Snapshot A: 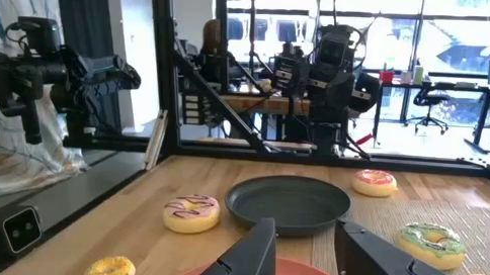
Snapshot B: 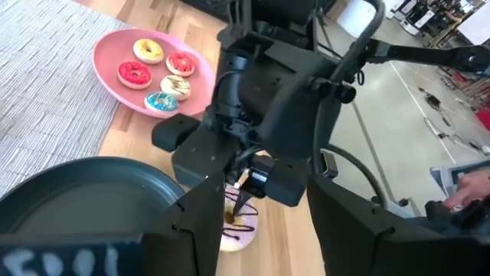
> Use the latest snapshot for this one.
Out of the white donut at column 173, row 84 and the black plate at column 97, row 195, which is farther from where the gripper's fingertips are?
white donut
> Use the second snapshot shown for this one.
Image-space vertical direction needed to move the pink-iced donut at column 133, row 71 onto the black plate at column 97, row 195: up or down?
down
